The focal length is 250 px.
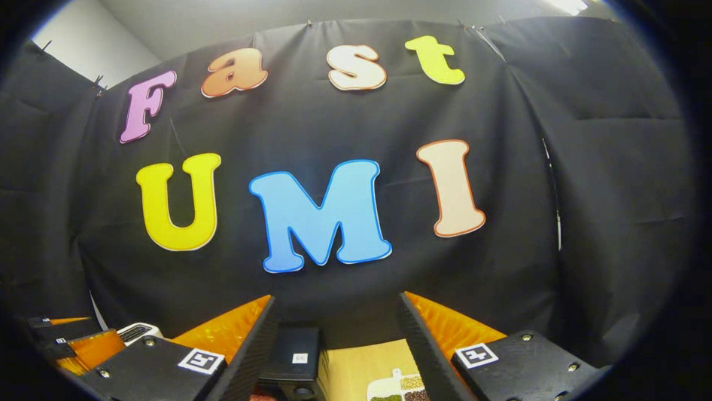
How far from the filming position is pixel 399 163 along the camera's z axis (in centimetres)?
65.3

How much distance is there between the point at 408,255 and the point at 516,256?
39.1 cm

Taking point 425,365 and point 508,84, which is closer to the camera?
point 425,365

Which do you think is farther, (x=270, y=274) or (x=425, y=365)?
(x=270, y=274)

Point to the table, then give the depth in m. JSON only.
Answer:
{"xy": [359, 373], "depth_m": 0.484}

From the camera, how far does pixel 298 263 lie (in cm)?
60.2

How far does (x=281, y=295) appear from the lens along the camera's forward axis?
1.928ft

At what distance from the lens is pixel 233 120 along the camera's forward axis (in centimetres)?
60.5

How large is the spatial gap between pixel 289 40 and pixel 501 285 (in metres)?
1.212

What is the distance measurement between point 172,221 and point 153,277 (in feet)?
0.779

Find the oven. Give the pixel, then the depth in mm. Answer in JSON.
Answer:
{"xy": [298, 362], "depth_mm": 361}

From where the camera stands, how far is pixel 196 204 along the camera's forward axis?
571 mm

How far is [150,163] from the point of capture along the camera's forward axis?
54.4 centimetres

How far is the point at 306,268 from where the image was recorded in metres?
0.605

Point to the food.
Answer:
(261, 399)

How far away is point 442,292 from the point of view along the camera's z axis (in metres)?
0.632

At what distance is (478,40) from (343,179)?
972mm

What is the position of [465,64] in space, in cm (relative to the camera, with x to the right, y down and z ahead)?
(44.5, -59.1, 72.8)

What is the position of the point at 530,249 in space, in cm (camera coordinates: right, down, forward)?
(60.2, 18.8, 64.6)

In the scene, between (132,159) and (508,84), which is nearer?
(132,159)
